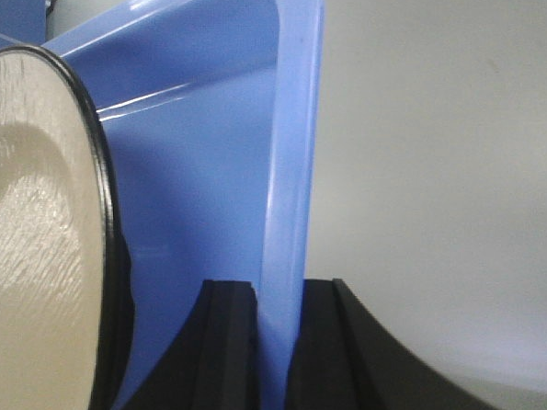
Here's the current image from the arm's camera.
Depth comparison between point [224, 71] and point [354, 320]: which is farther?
Point [224, 71].
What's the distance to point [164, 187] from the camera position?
18.9 centimeters.
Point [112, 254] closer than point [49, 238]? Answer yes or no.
Yes.
